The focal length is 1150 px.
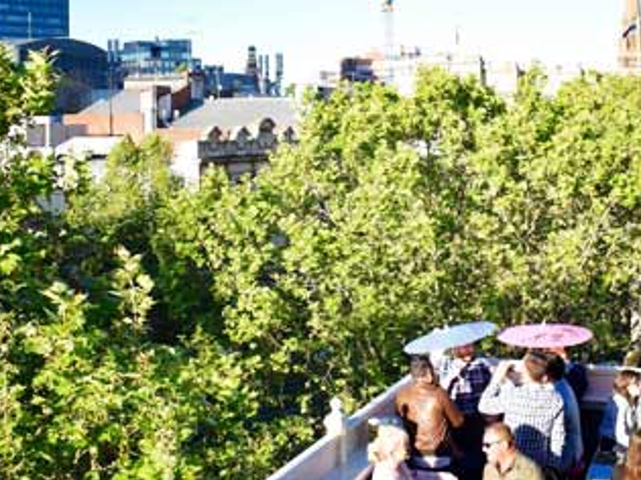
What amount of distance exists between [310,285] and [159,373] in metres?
9.07

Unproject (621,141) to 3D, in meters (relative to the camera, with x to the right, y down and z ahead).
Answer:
(6.02, -1.98, 22.73)

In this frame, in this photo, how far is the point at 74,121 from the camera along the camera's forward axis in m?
74.0

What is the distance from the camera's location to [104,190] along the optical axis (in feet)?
88.4

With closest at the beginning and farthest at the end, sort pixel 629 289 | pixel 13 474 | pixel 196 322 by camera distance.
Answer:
pixel 13 474
pixel 196 322
pixel 629 289

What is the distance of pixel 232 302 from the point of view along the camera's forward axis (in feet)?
62.1

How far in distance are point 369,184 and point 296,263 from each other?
3.09 metres

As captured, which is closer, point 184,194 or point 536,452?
point 536,452

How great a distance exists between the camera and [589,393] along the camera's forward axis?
46.1 ft

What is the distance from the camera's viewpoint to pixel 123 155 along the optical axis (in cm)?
4069

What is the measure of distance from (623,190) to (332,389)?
7494 millimetres

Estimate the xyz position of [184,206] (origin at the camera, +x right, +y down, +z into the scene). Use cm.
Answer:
(-232, -57, 1989)

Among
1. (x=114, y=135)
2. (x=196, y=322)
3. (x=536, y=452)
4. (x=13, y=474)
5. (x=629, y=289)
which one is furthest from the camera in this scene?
(x=114, y=135)

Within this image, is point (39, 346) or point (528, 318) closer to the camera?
point (39, 346)

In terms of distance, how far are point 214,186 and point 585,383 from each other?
902 cm

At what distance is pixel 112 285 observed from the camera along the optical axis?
12375 millimetres

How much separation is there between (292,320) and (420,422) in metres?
7.99

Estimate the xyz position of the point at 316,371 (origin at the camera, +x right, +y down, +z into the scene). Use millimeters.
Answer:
(-65, 2225, 19568)

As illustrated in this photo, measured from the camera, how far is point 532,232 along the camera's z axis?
2238cm

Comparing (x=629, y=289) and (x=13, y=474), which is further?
(x=629, y=289)

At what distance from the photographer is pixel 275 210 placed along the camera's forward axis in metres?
19.0

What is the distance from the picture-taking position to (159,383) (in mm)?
9449

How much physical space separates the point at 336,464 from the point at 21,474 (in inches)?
125
